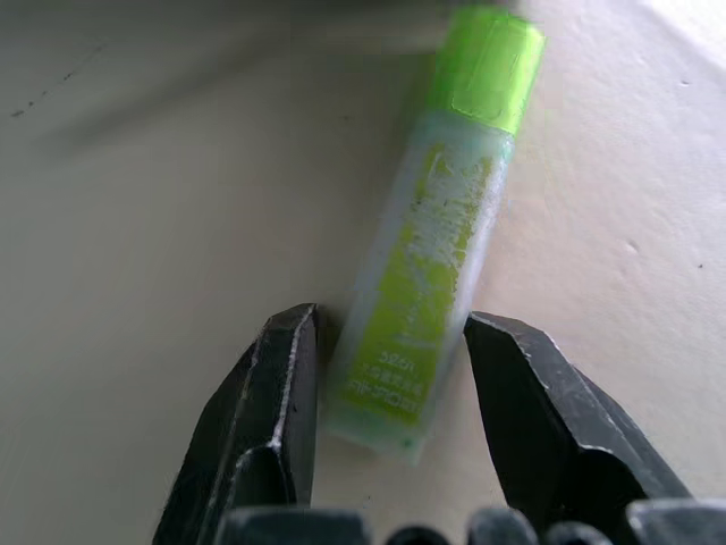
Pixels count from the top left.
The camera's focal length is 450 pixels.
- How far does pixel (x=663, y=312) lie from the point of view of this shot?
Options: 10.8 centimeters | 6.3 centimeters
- 10.8 centimeters
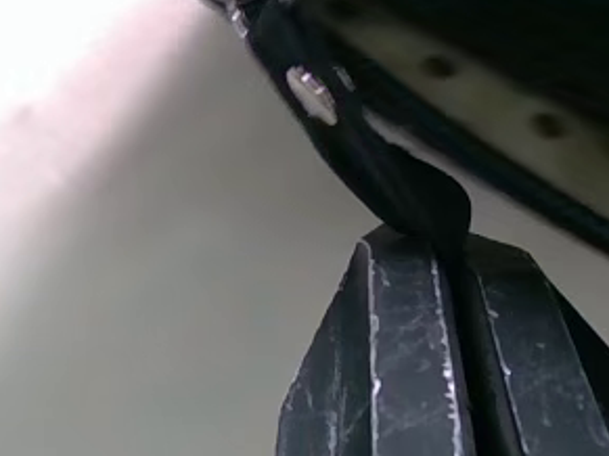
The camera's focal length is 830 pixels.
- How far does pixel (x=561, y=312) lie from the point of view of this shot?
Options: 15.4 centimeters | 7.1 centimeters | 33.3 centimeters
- 7.1 centimeters
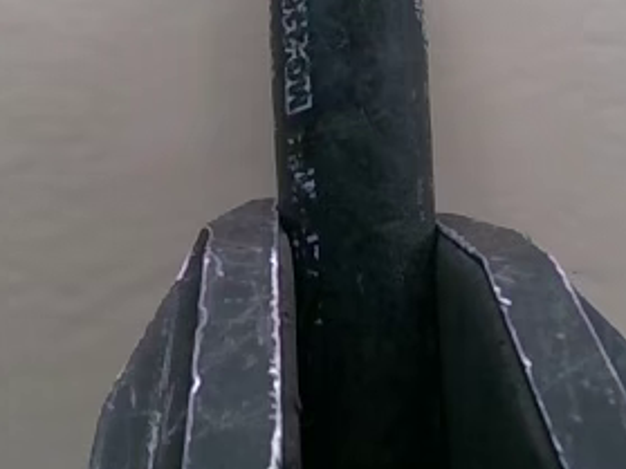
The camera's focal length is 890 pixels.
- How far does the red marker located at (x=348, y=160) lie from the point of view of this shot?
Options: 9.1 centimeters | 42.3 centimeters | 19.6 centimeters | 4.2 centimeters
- 9.1 centimeters
